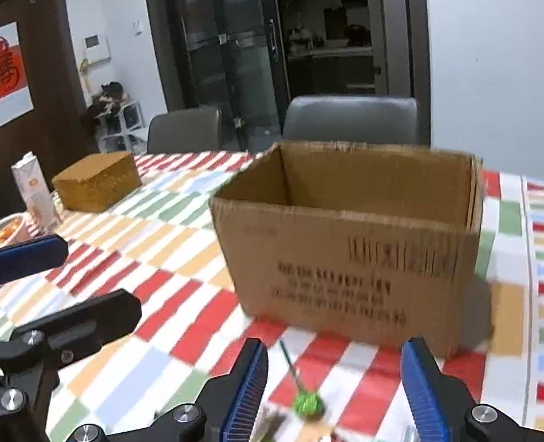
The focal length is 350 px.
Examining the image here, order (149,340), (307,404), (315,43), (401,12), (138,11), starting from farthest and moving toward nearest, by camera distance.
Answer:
(315,43) > (138,11) > (401,12) > (149,340) > (307,404)

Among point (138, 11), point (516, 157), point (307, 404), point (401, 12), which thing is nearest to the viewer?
point (307, 404)

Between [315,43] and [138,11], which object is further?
[315,43]

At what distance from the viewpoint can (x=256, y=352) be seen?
0.361 ft

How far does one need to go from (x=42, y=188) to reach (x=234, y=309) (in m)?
0.65

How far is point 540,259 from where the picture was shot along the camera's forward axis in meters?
0.35

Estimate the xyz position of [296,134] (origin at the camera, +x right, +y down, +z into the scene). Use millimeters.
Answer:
(61, -227, 910)

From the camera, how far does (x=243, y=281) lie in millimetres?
350

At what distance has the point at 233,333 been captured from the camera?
1.219ft

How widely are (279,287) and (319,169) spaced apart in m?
0.15

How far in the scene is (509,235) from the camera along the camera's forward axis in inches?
16.15

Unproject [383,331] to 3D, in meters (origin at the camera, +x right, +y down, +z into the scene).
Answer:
(0.097, 0.098, 0.291)

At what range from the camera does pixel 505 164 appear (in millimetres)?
1190

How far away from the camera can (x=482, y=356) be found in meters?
0.27

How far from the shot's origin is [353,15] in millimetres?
3244

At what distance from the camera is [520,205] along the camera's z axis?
466 mm

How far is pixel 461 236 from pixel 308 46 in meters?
3.94

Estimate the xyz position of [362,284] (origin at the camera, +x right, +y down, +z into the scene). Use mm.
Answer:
(71, 50, 272)

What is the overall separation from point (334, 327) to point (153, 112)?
2.20 m

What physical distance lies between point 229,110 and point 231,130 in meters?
0.12

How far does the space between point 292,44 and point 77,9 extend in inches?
95.55

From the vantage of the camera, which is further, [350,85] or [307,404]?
[350,85]
